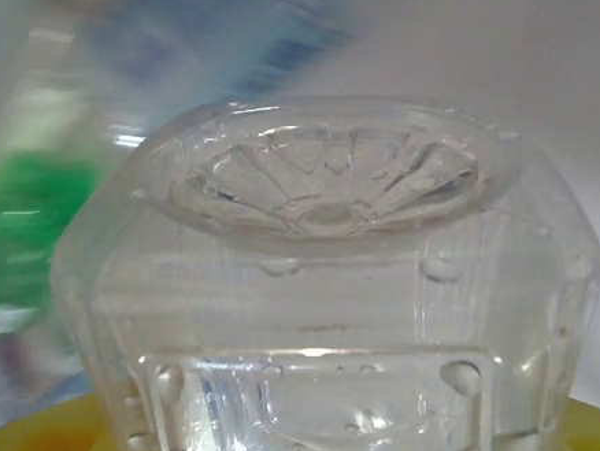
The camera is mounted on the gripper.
the surface at (400, 22) depth value:
0.195 meters
the surface at (214, 58) vs the surface at (400, 52) nearer camera:
the surface at (214, 58)
closer to camera (the surface at (10, 147) vs the surface at (426, 7)):
the surface at (426, 7)
farther from lens, the surface at (7, 300) or the surface at (177, 118):
the surface at (7, 300)
